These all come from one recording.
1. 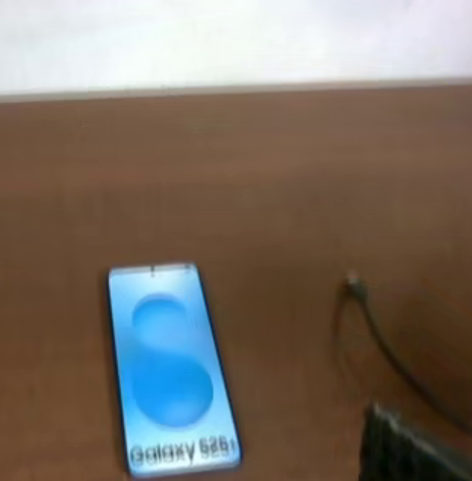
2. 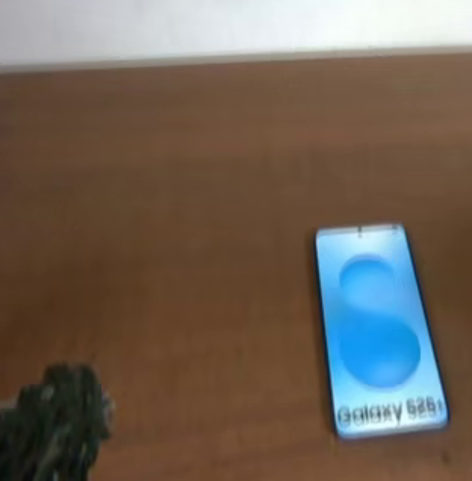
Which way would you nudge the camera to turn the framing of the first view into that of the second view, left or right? left
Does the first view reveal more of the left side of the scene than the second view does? no
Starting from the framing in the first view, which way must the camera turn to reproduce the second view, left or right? left
